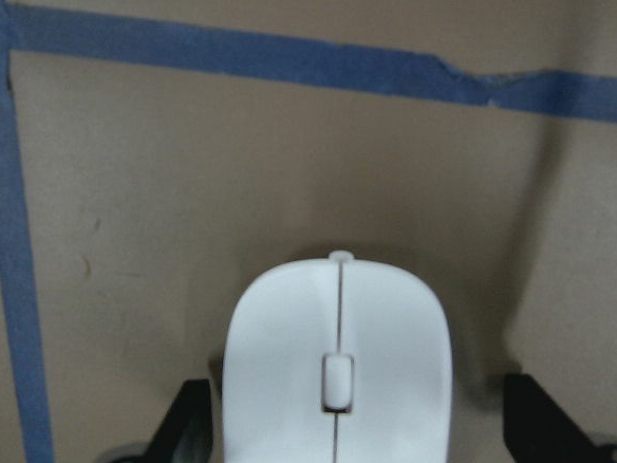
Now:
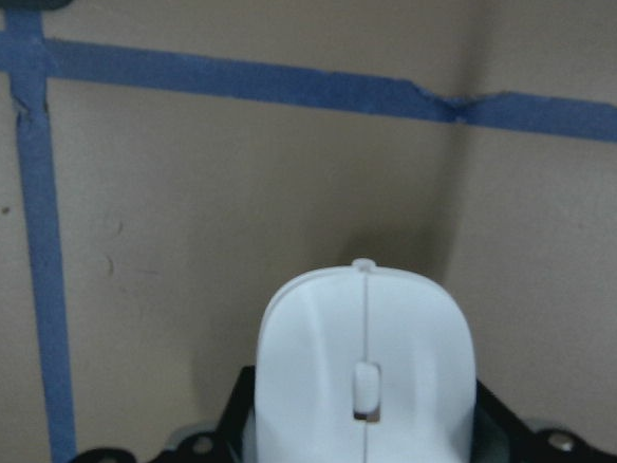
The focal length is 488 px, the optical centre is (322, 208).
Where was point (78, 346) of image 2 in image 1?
[54, 355]
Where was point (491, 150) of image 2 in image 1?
[528, 139]
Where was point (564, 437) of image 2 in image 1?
on the gripper
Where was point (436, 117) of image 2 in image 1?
[465, 99]
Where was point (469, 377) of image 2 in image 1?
moved
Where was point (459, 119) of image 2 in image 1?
[491, 102]
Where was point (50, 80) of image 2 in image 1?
[13, 53]
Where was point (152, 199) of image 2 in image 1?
[134, 192]
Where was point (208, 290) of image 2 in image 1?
[198, 295]
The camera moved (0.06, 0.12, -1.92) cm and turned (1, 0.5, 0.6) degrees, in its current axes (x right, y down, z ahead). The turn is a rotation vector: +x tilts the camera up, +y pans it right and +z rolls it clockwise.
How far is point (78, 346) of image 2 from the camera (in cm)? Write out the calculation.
Match in image 1: (54, 355)
Lens distortion: small
With the camera's turn undone = (54, 355) rotated by (-1, -0.5, -0.6) degrees = (49, 368)
Disparity in x = 49 − 78 = -29 px
Pixels from centre = 49 − 322 = -273 px
Depth = (focal length × move right − pixels from centre × move ahead) ÷ disparity = (488 × 0.06 − (-273) × (-1.92)) ÷ (-29) = (29.28 − 524.16) ÷ (-29) = -494.88 ÷ (-29) = 17.1 cm
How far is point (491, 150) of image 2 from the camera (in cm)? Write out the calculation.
Match in image 1: (528, 139)
Lens distortion: small
With the camera's turn undone = (528, 139) rotated by (-1, -0.5, -0.6) degrees = (522, 146)
Disparity in x = 522 − 491 = 31 px
Pixels from centre = 522 − 322 = 200 px
Depth = (focal length × move right − pixels from centre × move ahead) ÷ disparity = (488 × 0.06 − 200 × (-1.92)) ÷ 31 = (29.28 − (-384)) ÷ 31 = 413.28 ÷ 31 = 13.3 cm
